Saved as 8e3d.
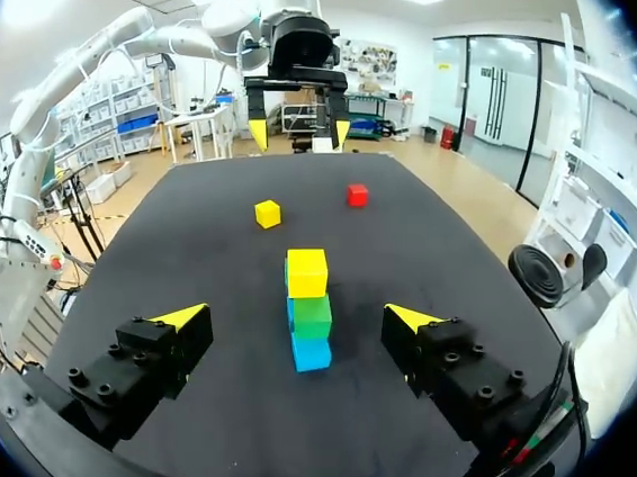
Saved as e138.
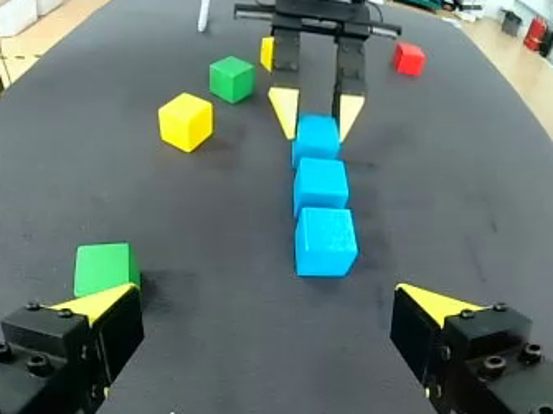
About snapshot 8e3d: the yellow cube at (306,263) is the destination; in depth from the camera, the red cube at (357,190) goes closer
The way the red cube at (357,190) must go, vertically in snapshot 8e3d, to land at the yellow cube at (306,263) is down.
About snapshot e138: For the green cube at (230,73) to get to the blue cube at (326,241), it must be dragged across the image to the right.
